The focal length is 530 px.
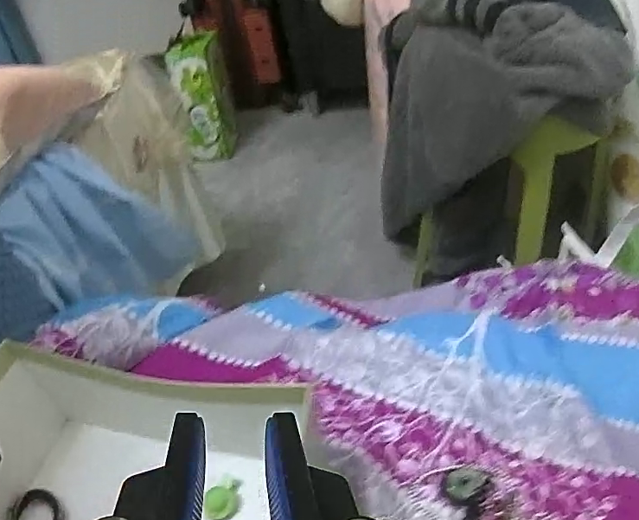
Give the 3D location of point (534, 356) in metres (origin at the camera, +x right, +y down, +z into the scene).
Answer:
(0.174, 0.073, 0.396)

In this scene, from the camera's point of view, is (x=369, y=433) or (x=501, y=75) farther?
(x=501, y=75)

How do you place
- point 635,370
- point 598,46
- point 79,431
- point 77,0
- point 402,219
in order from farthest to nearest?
point 77,0 → point 402,219 → point 598,46 → point 79,431 → point 635,370

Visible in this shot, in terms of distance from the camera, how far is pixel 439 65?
728 mm

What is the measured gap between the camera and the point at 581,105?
62.3cm

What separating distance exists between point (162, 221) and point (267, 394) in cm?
42.7

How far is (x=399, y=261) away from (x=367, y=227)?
14.1cm

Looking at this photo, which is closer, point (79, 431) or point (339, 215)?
point (79, 431)

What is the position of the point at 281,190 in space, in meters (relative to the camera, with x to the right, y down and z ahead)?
(-0.097, -0.180, 1.378)

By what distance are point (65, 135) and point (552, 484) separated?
0.592m

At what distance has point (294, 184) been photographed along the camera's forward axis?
1.393m

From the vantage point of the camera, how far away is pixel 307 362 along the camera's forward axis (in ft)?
1.361

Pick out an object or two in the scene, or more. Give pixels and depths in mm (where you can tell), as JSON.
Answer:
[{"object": "chain", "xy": [464, 484]}, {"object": "striped cloth", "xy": [577, 407], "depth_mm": 353}]

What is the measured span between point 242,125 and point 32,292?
1.300 meters

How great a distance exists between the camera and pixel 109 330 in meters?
0.426

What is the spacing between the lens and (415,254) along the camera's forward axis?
114.0 centimetres

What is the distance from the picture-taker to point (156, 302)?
48.3 centimetres

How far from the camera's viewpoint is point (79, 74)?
56.7 cm
